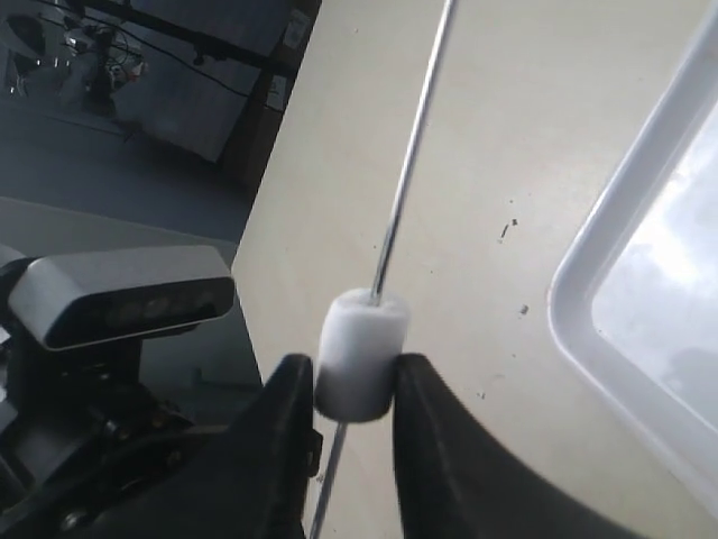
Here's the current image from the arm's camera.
Q1. Estimate depth: pixel 89,165.
a. 274.6 cm
b. 162.0 cm
c. 465.4 cm
d. 789.0 cm
A1. b. 162.0 cm

Q2. Is distance camera to pixel 378,519 smaller than 25 cm?
a. Yes
b. No
A2. b. No

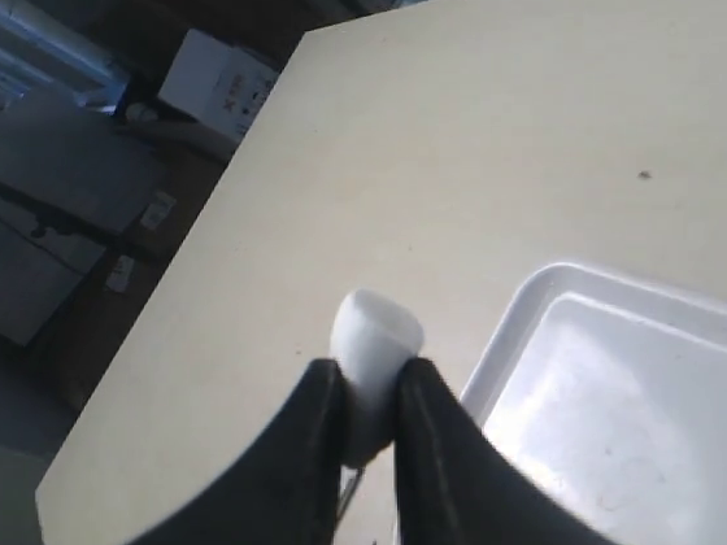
Q3. Estimate depth: pixel 44,114.
a. 100.6 cm
b. 277.0 cm
c. 167.0 cm
d. 60.7 cm
A3. c. 167.0 cm

Q4. Is distance camera to pixel 423,13 smaller than 50 cm?
a. No
b. Yes
A4. a. No

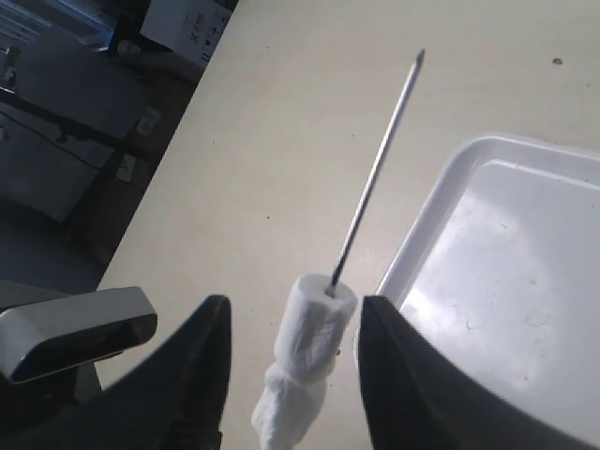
Q5. Estimate depth: pixel 225,380.
a. 7.4 cm
b. 3.4 cm
c. 11.0 cm
d. 5.0 cm
A5. c. 11.0 cm

Q6. Is distance camera to pixel 66,106 smaller than 300 cm?
a. No
b. Yes
A6. b. Yes

